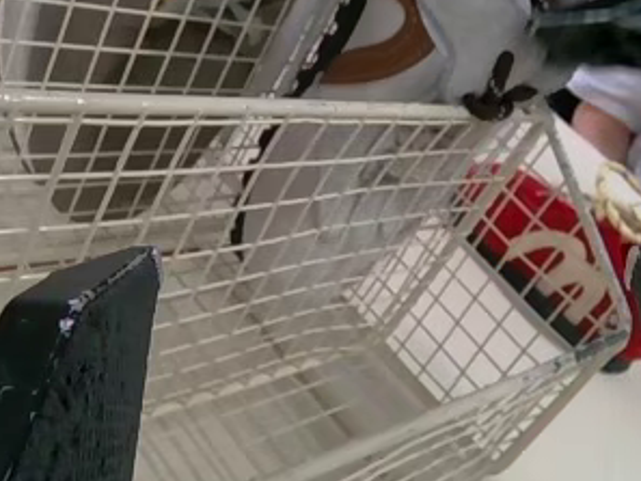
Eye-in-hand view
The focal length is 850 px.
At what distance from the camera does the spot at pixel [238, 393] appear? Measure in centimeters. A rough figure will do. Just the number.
33
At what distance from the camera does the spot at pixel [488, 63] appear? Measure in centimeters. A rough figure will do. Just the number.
23
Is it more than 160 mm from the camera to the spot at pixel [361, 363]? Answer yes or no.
Yes.
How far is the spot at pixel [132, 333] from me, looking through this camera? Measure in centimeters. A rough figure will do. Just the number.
9
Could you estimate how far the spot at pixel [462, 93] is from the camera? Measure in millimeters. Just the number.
233
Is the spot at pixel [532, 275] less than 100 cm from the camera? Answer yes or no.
Yes.
